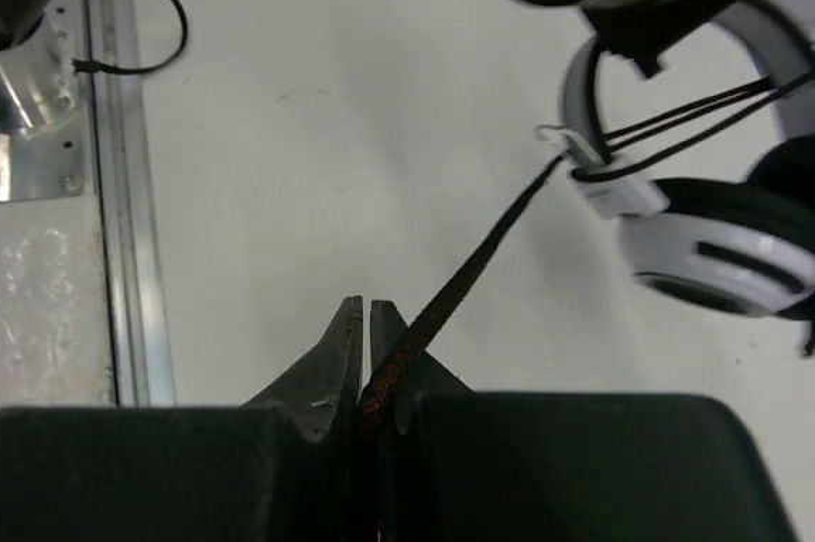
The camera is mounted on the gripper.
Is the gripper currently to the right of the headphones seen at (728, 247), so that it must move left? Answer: no
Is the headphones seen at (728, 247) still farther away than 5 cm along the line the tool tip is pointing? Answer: yes
